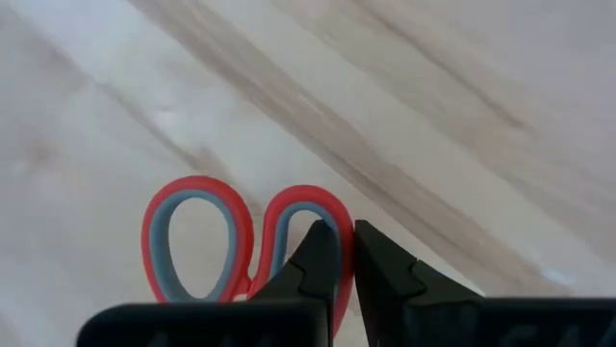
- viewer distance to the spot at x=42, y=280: 176 mm
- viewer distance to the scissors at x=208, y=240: 163 mm
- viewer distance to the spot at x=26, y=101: 180 mm
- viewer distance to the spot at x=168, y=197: 106 mm
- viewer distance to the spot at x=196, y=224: 164 mm
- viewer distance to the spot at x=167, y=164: 167 mm
